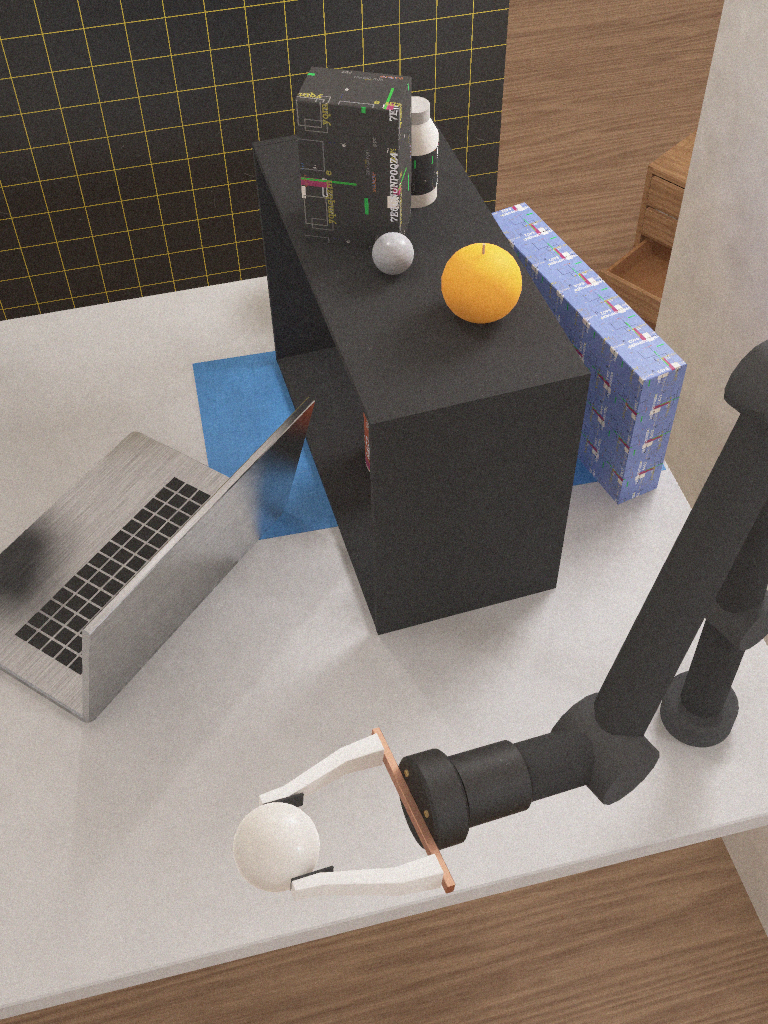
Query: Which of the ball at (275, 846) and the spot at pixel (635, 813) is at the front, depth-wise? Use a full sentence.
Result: Between the ball at (275, 846) and the spot at pixel (635, 813), the one more in the foreground is the ball at (275, 846).
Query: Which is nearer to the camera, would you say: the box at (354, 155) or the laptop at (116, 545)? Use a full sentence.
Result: Comparing the box at (354, 155) with the laptop at (116, 545), the nearer to the camera is the box.
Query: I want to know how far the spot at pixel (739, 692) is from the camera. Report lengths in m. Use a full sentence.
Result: The spot at pixel (739, 692) lies at roughly 1.20 m from the camera.
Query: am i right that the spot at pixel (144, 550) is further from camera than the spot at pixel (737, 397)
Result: Yep
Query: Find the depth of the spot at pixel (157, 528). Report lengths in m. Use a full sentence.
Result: The camera is separated from the spot at pixel (157, 528) by 1.33 m.
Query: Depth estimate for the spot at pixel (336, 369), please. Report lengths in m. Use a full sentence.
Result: In this image, the depth of the spot at pixel (336, 369) is roughly 1.50 m.
